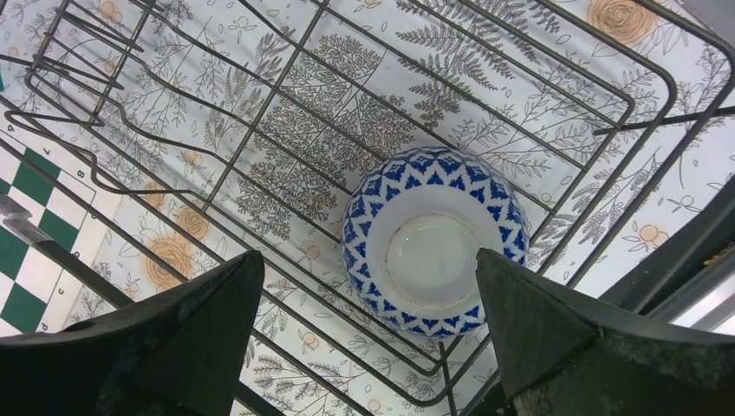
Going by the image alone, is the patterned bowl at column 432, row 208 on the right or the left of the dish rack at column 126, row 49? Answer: right
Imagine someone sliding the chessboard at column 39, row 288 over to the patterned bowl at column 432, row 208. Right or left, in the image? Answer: right
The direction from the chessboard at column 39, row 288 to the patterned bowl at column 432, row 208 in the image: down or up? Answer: up
